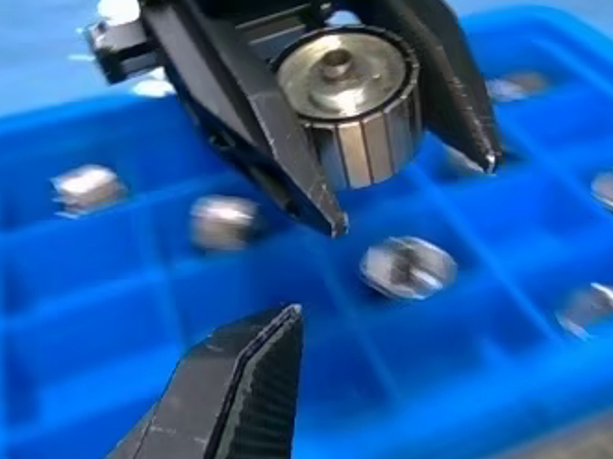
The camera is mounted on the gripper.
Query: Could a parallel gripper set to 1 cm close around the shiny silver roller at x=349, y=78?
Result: No
